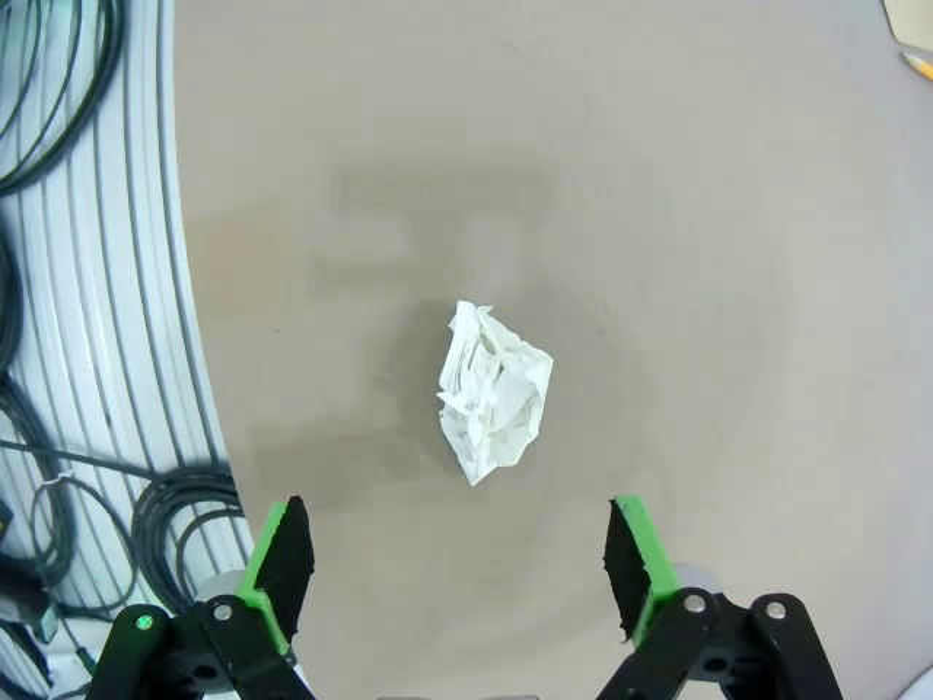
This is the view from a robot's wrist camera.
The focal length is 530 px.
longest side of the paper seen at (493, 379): 2.4 in.
